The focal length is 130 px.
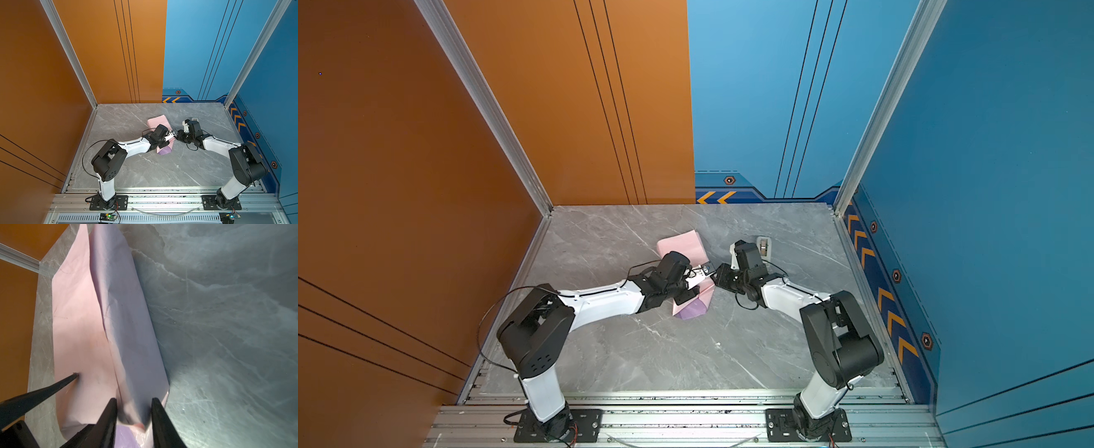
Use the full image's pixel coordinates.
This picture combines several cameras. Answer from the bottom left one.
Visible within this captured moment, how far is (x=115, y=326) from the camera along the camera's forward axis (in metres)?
0.10

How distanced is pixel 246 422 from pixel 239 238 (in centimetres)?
15.8

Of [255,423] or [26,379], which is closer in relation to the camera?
[255,423]

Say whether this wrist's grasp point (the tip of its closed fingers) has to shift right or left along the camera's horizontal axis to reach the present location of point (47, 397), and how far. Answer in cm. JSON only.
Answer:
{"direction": "left", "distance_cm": 8.0}

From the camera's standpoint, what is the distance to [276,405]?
0.11 metres

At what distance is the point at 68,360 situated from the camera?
0.14 meters

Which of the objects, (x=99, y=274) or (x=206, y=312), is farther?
(x=206, y=312)

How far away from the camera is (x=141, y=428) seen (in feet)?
0.28

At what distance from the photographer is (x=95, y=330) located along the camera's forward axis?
0.11 metres

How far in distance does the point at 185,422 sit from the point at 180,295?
13.4 centimetres

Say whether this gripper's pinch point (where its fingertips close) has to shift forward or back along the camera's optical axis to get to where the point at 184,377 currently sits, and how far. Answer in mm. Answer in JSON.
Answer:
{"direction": "forward", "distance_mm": 54}

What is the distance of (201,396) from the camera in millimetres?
139

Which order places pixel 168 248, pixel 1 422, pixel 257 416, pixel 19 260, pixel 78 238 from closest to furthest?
pixel 1 422 → pixel 257 416 → pixel 78 238 → pixel 168 248 → pixel 19 260

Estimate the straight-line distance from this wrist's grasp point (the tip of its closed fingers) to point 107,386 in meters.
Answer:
0.03

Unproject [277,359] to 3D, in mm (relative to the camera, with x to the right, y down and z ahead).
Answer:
(101, 17, 114)

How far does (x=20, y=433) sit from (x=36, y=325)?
0.51 metres

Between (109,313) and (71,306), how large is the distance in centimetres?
7.4

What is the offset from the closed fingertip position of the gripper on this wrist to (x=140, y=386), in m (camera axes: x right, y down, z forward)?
(0.006, -0.011, 0.004)

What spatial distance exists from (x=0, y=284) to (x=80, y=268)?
62.6 cm

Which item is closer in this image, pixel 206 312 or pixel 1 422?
pixel 1 422

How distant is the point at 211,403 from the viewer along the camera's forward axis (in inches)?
5.27

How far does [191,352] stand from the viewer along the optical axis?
0.481 ft

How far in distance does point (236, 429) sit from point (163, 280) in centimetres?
16.5

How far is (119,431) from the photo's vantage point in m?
0.19

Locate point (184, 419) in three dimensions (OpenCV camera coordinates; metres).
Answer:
(0.038, 0.085, 0.146)

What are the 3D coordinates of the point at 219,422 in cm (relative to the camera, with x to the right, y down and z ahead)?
(6.5, 7.7, 13.0)

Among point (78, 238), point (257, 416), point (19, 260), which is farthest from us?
point (19, 260)
